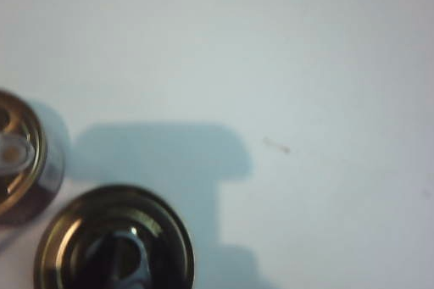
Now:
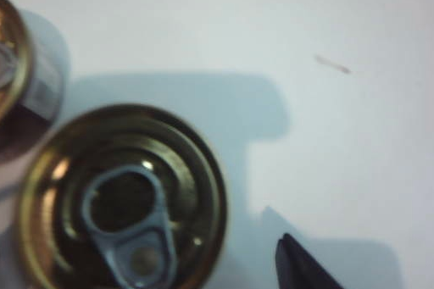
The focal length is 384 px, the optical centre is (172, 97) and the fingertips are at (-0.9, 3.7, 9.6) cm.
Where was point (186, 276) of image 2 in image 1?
out of view
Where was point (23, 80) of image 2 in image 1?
[38, 165]
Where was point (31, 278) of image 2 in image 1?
out of view
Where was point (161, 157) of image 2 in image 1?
[145, 225]
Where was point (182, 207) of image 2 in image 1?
[160, 262]
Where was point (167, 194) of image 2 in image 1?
[149, 253]
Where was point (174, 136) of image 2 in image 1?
[154, 208]
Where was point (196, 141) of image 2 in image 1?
[170, 212]
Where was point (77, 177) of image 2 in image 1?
[80, 241]
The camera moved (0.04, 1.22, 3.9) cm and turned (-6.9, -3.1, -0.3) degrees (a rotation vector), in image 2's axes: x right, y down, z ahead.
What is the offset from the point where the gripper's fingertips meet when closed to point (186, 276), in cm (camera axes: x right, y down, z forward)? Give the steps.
In image 1: out of view, so can't triangulate
Depth ≈ 9.1 cm
Right of the camera = (x - centre x) * depth / focal length = (186 - 172) * 9.1 / 384 = 0.3 cm
Down from the camera = (y - centre y) * depth / focal length = (276 - 97) * 9.1 / 384 = 4.2 cm
Offset = (right, down, depth) - fingertips = (0.3, 4.2, 9.1) - (-0.9, 3.7, 9.6) = (1.2, 0.5, -0.5) cm
Would the fingertips close on that exact spot? yes
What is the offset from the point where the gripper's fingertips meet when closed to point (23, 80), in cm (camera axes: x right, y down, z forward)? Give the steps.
In image 1: (38, 165)
Lens distortion: small
With the camera's turn undone = (38, 165) rotated by (6.9, 3.1, 0.3) degrees = (62, 117)
Disparity in x = 62 - 23 = 39 px
Pixels from centre = 62 - 172 = -110 px
Depth = (focal length * move right - pixels from centre * move ahead) / disparity = (384 * 0.04 - (-110) * 3.9) / 39 = (15.36 - (-429)) / 39 = 444.36 / 39 = 11.4 cm
Right of the camera = (x - centre x) * depth / focal length = (23 - 172) * 11.4 / 384 = -4.4 cm
Down from the camera = (y - centre y) * depth / focal length = (80 - 97) * 11.4 / 384 = -0.5 cm
Offset = (right, down, depth) - fingertips = (-4.4, -0.5, 11.4) - (-0.9, 3.7, 9.6) = (-3.5, -4.2, 1.8) cm
Would the fingertips close on that exact spot? no
